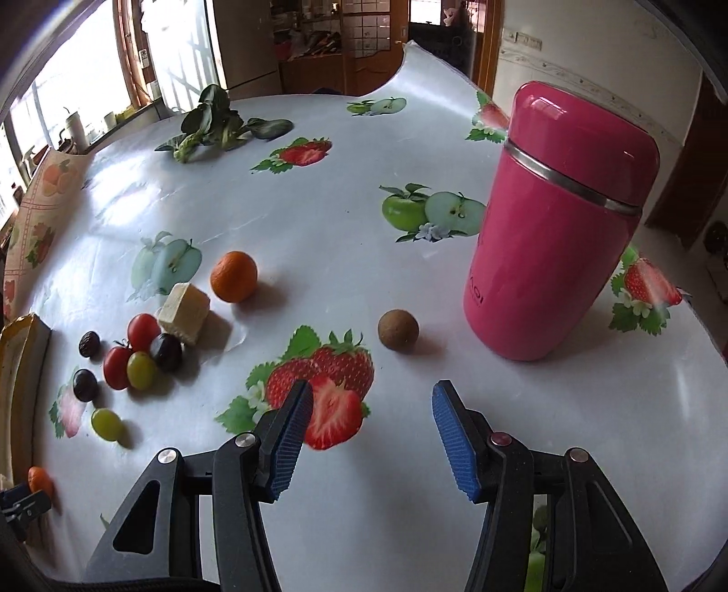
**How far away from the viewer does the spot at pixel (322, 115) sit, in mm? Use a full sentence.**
The spot at pixel (322, 115) has a depth from the camera of 333 mm.

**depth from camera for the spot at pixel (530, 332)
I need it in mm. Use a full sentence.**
The z-distance from the camera to the spot at pixel (530, 332) is 121 mm.

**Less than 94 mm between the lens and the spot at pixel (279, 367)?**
No.

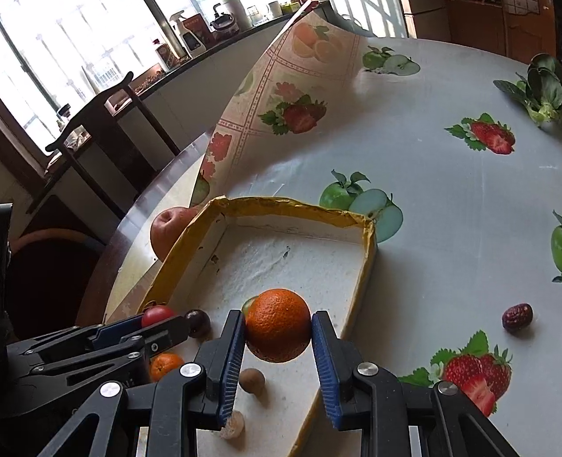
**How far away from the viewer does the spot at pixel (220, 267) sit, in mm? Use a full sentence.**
The spot at pixel (220, 267) has a depth from the camera of 296 mm.

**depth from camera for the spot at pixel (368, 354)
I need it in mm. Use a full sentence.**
The z-distance from the camera to the spot at pixel (368, 354) is 190 mm.

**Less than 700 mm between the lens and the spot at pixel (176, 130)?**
No.

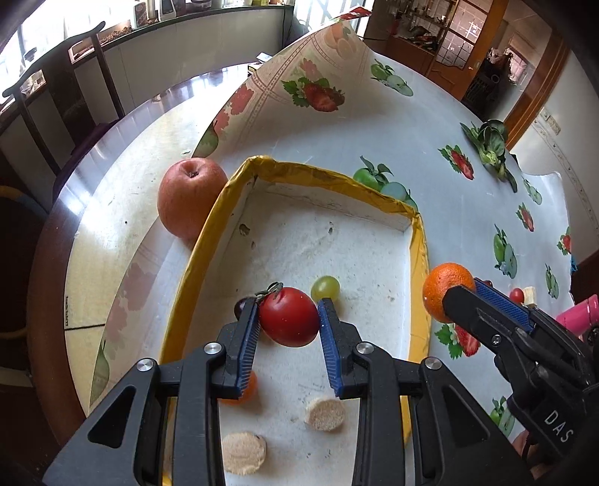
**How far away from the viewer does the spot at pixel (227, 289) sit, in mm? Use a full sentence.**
The spot at pixel (227, 289) has a depth from the camera of 190 mm.

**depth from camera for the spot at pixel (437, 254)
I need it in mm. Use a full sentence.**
The z-distance from the camera to the spot at pixel (437, 254) is 235 mm.

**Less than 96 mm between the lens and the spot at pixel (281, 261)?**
No.

